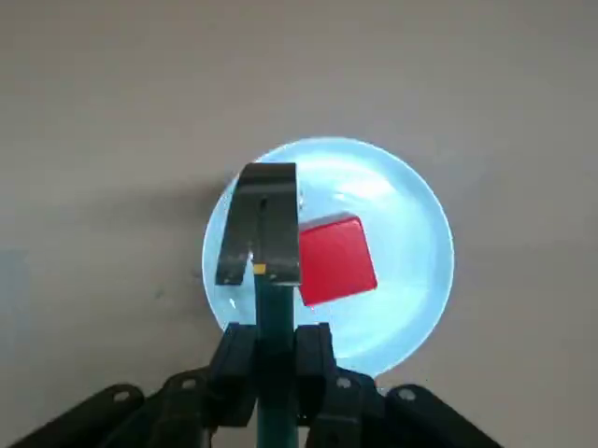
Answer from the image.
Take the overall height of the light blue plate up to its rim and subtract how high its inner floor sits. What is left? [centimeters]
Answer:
1.4
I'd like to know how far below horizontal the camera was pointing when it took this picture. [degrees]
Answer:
85
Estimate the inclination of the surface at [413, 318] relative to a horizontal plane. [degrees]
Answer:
24
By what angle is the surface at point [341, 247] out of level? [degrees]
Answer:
3
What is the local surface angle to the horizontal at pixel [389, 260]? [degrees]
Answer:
4
